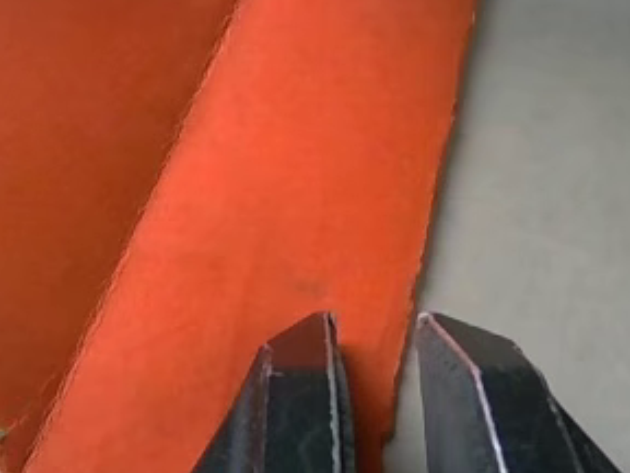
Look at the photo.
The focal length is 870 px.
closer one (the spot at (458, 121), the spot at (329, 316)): the spot at (329, 316)
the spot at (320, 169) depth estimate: 120 mm
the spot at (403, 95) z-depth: 130 mm
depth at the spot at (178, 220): 112 mm
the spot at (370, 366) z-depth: 104 mm
